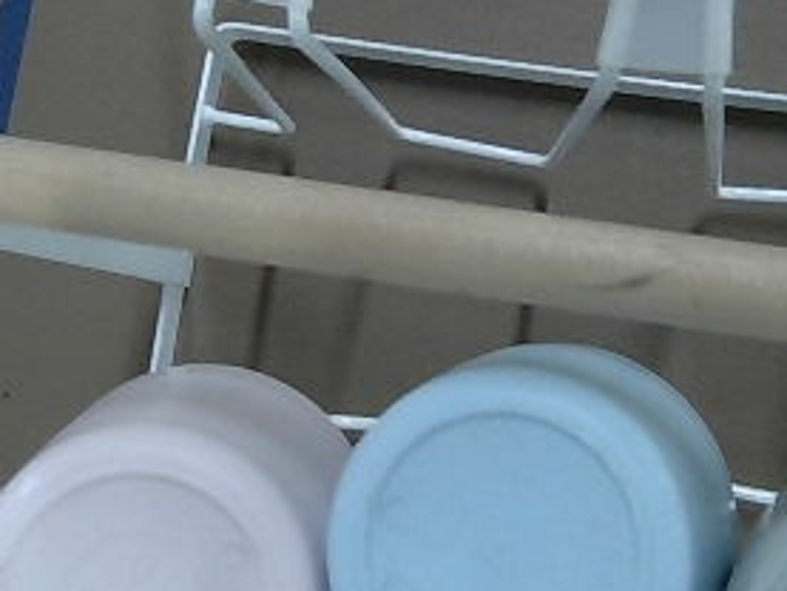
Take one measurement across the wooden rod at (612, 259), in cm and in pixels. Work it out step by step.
Physical size ≈ 1.3 cm
Opposite edges: (604, 314), (617, 226)
Size in pixels = sqrt((617 - 604)^2 + (314 - 226)^2) = 89 px
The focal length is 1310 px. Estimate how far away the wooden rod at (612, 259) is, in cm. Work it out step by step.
Depth = focal length * physical size / size in pixels = 1310 * 1.3 / 89 = 19.1 cm
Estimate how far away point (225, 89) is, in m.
0.378
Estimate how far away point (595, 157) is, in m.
0.363
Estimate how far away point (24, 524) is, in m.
0.205
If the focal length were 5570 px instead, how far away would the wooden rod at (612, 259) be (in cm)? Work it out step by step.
Depth = focal length * physical size / size in pixels = 5570 * 1.3 / 89 = 81.4 cm
